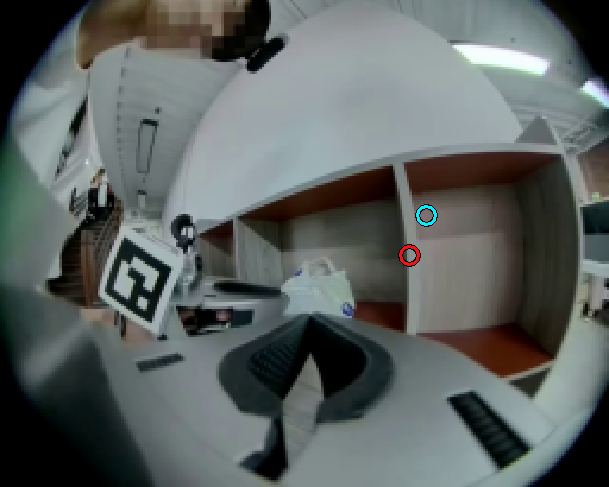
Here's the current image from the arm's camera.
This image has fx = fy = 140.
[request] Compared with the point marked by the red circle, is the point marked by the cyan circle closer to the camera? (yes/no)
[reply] No
